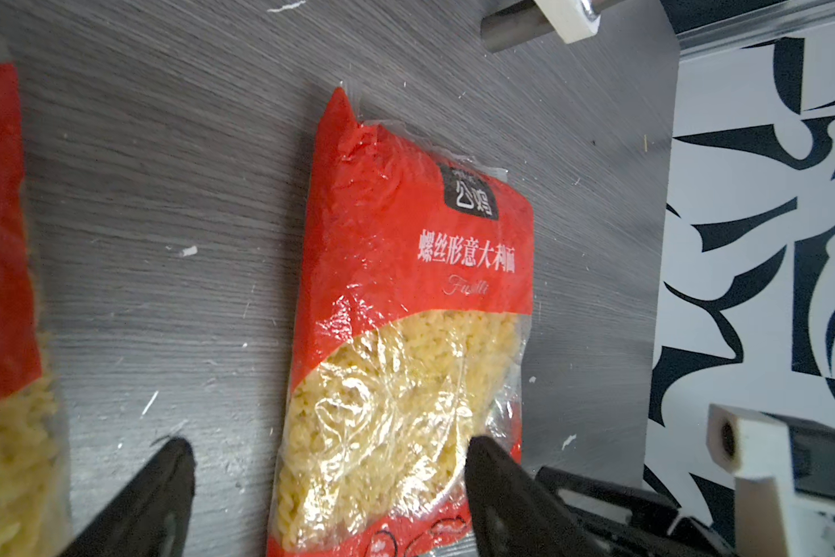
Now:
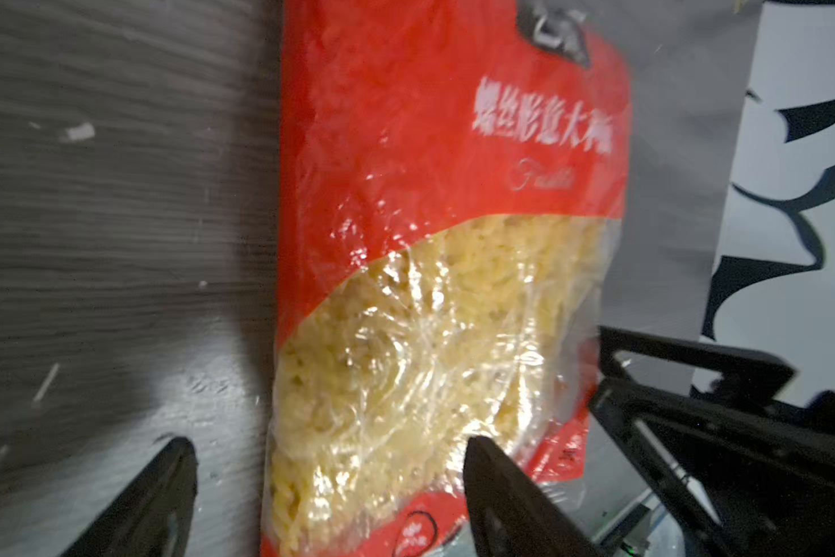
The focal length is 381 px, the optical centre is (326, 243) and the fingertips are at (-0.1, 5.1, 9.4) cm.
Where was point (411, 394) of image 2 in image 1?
[377, 430]
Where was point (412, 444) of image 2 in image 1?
[379, 471]
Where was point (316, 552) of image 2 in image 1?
[308, 545]
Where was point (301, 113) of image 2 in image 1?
[317, 247]
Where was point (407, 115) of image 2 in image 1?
[378, 251]
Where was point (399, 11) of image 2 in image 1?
[375, 195]
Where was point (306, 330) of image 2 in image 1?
[310, 379]
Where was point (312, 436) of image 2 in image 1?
[310, 455]
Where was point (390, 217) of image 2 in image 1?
[367, 309]
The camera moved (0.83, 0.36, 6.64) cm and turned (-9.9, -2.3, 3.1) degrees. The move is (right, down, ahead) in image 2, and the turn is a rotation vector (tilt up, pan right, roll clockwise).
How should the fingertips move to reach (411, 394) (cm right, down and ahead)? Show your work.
In image 1: (377, 430)
Lens distortion: small, but non-square pixels can throw off triangulation
Depth by eye ≈ 11.7 cm
Right of the camera ≈ 2.6 cm
Down from the camera ≈ 4.3 cm
From the fingertips = (right, down, depth) - fingertips = (2.6, 4.3, 11.7) - (-0.1, 5.1, 9.4) = (2.7, -0.8, 2.3) cm
Between the fingers? no
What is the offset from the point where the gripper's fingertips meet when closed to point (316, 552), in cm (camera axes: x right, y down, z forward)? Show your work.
In image 1: (308, 545)
Lens distortion: small
Corrected for the turn = (308, 545) rotated by (9.9, 2.3, -3.1) degrees = (337, 450)
Disparity in y = 450 - 552 = -102 px
Pixels from centre = 450 - 243 = 207 px
Depth = (focal length × move down - pixels from centre × move ahead) / disparity = (381 × 0.36 - 207 × 6.64) / (-102) = (137.16 - 1374.48) / (-102) = -1237.32 / (-102) = 12.1 cm
Right of the camera ≈ -0.3 cm
Down from the camera ≈ 9.2 cm
From the fingertips = (right, down, depth) - fingertips = (-0.3, 9.2, 12.1) - (-0.1, 5.1, 9.4) = (-0.2, 4.1, 2.7) cm
Between the fingers? no
